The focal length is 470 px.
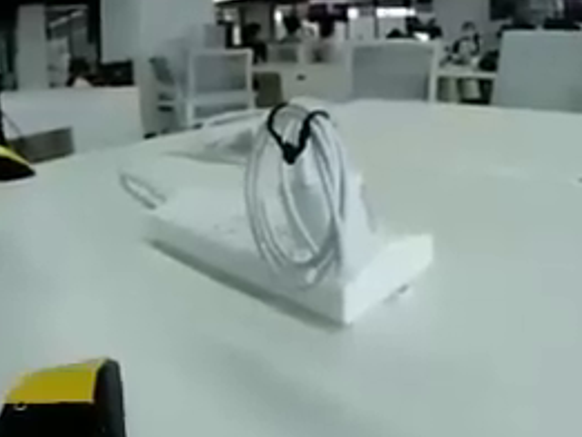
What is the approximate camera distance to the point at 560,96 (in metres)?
1.075

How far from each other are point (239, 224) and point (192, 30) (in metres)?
4.203

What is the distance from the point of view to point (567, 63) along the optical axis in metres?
1.040

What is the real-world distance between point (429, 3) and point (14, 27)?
487.8 centimetres

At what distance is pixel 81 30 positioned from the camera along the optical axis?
4863mm

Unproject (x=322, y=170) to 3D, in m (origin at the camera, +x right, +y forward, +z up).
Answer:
(0.011, 0.169, 0.017)

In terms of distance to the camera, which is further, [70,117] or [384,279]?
[70,117]

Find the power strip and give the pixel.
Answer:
(250, 259)

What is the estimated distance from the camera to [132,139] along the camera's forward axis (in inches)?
87.33

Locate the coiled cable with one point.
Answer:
(293, 201)

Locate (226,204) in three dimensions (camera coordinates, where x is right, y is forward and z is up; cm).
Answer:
(-5.0, 36.0, 1.0)

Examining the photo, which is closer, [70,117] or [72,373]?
[72,373]

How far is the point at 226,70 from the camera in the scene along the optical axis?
306.6 centimetres

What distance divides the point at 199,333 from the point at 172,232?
0.392ft

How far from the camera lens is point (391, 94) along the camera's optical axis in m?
2.000

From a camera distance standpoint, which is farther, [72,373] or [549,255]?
[549,255]

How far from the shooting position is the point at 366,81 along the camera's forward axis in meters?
1.998

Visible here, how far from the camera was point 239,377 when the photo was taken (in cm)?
21.3

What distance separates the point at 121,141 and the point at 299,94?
1324mm
